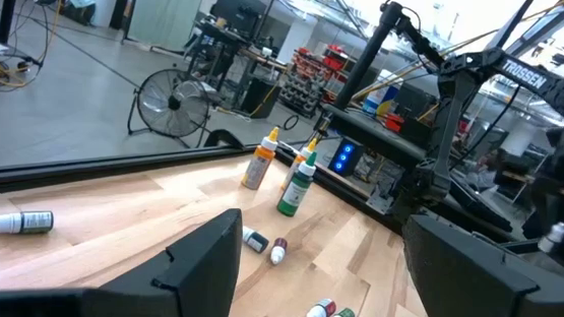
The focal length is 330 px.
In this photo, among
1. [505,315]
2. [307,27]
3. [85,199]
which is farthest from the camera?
[307,27]

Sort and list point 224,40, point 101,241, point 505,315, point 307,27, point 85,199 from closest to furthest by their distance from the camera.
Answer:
point 505,315, point 101,241, point 85,199, point 224,40, point 307,27

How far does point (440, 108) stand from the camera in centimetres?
72.0

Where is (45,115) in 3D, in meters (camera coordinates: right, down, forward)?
(-1.705, -0.310, 2.439)

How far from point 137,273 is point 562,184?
1.884ft

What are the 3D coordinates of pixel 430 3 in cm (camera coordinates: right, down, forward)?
(193.6, -202.0, 423.7)

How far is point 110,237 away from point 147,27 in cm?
478.2

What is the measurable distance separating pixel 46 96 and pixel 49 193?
290.5 centimetres

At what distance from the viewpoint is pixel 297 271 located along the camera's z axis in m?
0.44

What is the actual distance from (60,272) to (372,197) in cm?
71.6

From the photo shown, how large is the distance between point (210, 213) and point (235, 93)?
147.53 inches

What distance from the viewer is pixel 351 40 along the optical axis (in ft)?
14.96

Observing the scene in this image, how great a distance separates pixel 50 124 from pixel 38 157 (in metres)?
0.52

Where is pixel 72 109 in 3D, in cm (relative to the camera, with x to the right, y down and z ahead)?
(-167.7, -39.4, 270.9)

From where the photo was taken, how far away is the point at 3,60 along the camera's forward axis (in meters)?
2.87

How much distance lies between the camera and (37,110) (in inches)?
96.57

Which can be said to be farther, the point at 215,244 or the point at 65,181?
the point at 65,181

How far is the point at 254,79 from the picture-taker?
405.9 centimetres

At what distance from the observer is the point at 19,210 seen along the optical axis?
0.34m

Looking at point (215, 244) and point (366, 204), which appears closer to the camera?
point (215, 244)

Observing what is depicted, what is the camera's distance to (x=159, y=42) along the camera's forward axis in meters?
4.49

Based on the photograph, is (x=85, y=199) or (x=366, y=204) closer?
(x=85, y=199)

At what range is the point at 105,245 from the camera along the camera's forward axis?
0.34m
